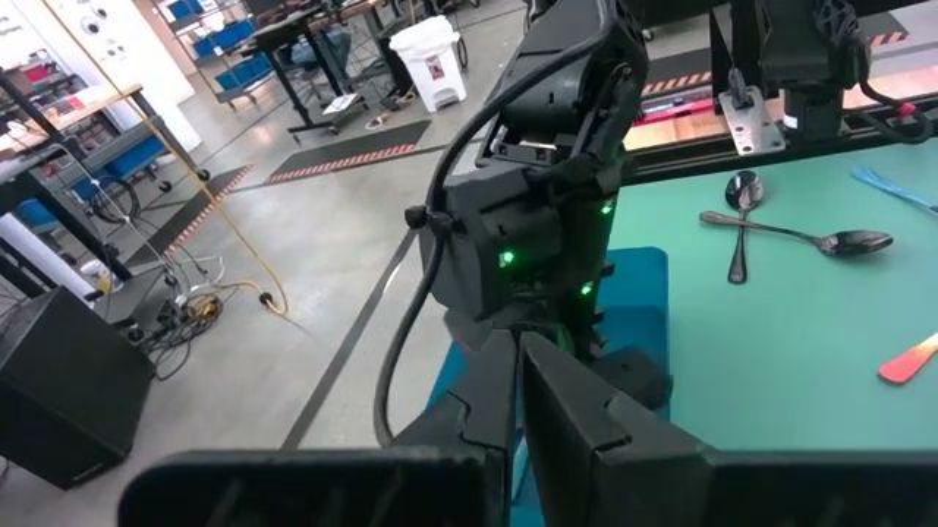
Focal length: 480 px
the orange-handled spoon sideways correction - right: 12 inches
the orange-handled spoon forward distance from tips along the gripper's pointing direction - 8 inches
